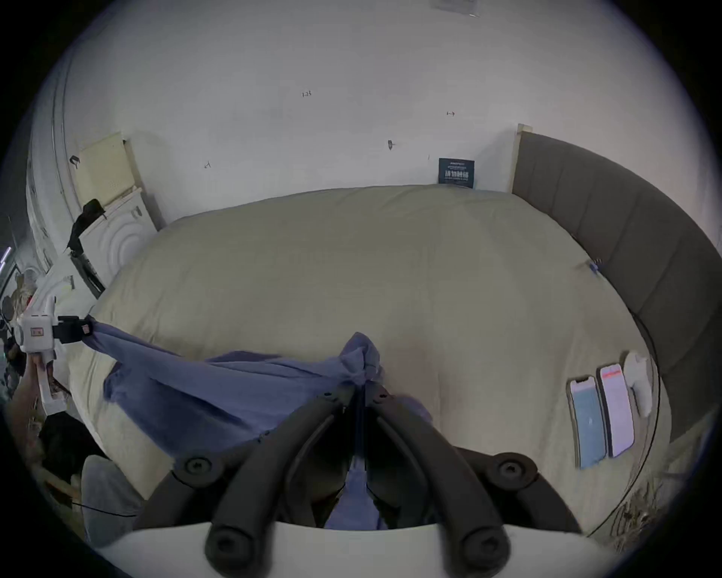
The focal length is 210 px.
what depth is point (316, 269) at
1. 95.6 cm 2. 43.5 cm
2

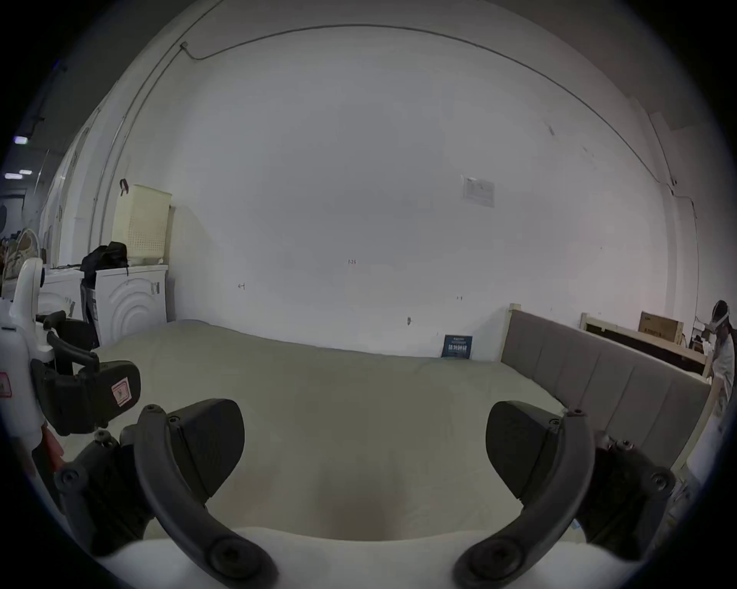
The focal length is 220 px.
what depth is point (515, 256) at
1. 110.5 cm 2. 57.1 cm
1

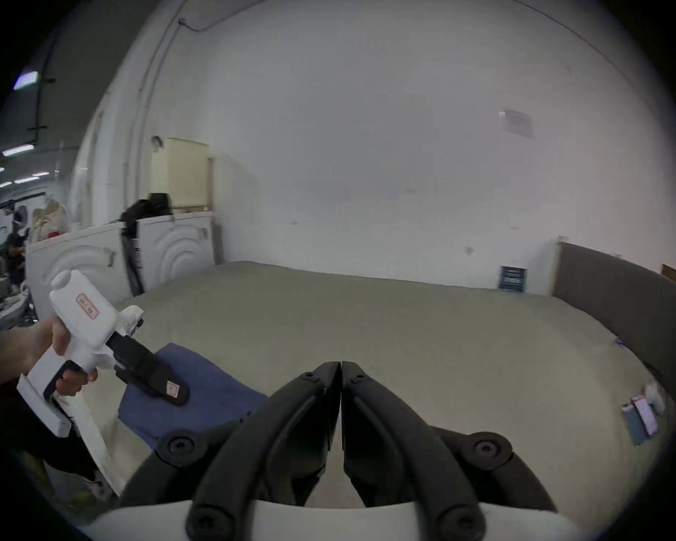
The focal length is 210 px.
what depth is point (229, 112) at
1. 293.5 cm 2. 186.0 cm 3. 117.8 cm
3

